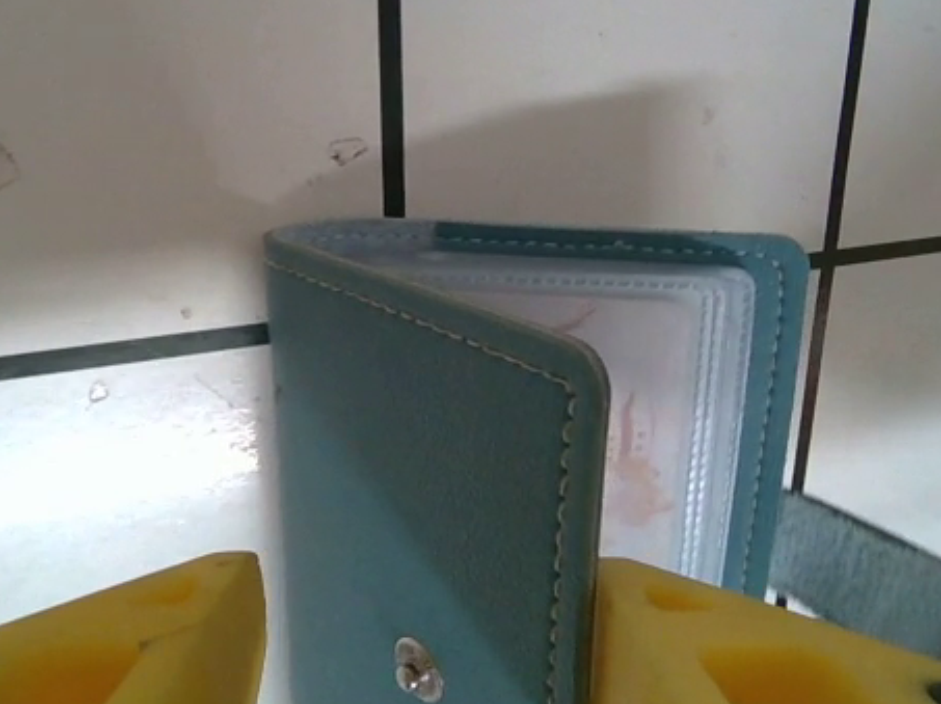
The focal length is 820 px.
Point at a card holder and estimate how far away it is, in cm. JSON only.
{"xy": [466, 368], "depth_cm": 8.7}
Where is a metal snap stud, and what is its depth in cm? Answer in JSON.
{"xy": [420, 680], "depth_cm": 10.6}
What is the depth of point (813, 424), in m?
0.192
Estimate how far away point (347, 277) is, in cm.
10.7
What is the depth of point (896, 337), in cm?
19.3
